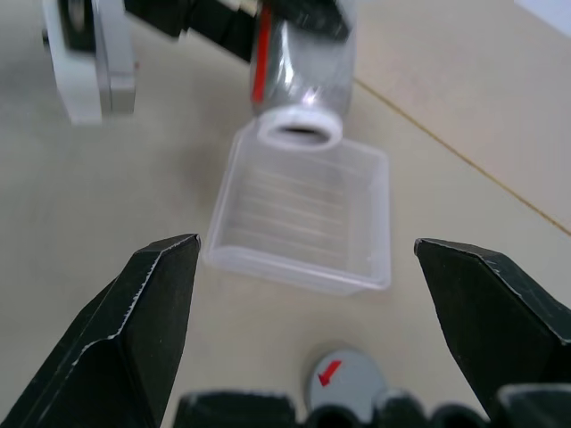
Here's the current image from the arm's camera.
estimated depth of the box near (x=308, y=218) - 26.8 cm
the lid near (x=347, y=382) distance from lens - 21.8 cm
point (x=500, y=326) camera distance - 6.7 cm
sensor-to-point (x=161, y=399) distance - 7.1 cm
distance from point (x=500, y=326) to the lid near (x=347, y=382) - 17.3 cm
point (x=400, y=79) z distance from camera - 38.5 cm
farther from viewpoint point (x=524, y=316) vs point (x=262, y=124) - point (x=262, y=124)
